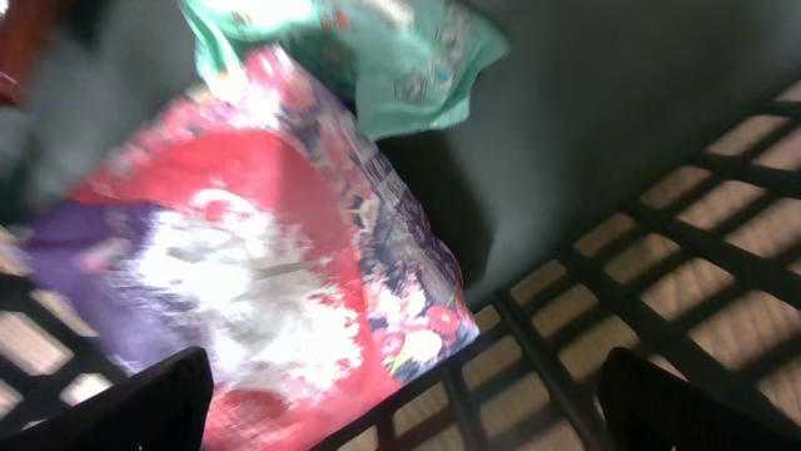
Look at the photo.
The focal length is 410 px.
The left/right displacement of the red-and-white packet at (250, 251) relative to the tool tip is 5.0 cm to the left.
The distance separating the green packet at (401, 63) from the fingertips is 10.6 cm.
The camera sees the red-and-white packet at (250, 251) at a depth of 13.4 cm.
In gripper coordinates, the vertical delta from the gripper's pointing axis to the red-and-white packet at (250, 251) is 0.6 cm up.
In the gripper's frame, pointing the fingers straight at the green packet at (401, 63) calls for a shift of 0.1 cm to the left and 6.1 cm up.
